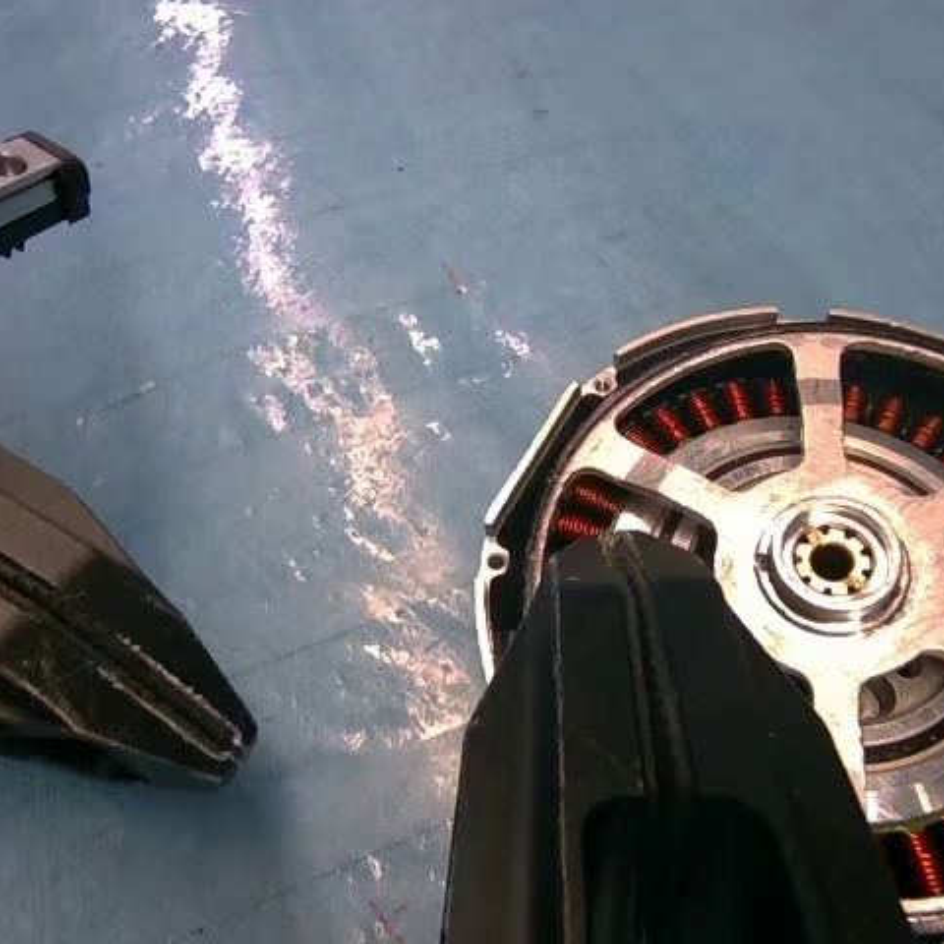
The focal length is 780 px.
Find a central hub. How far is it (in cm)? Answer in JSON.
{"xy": [832, 565], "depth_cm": 11.2}
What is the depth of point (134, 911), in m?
0.117
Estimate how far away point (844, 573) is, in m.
0.111
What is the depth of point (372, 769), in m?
0.127
